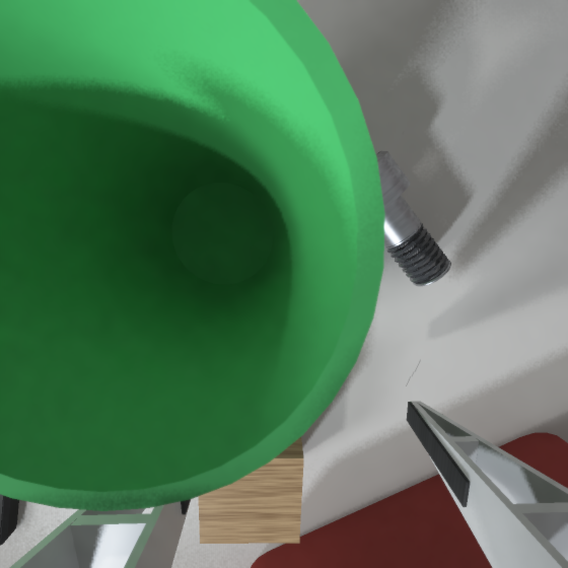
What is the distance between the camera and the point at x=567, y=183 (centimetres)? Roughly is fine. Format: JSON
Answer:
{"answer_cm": 12}
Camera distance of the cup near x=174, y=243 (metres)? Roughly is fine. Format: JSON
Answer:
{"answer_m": 0.11}
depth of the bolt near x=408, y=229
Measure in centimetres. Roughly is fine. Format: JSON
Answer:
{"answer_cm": 10}
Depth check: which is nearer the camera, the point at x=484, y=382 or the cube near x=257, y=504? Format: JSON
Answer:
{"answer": "cube near x=257, y=504"}
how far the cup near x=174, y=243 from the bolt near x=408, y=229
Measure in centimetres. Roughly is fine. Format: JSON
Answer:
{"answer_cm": 9}
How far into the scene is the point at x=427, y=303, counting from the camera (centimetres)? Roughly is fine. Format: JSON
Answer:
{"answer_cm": 12}
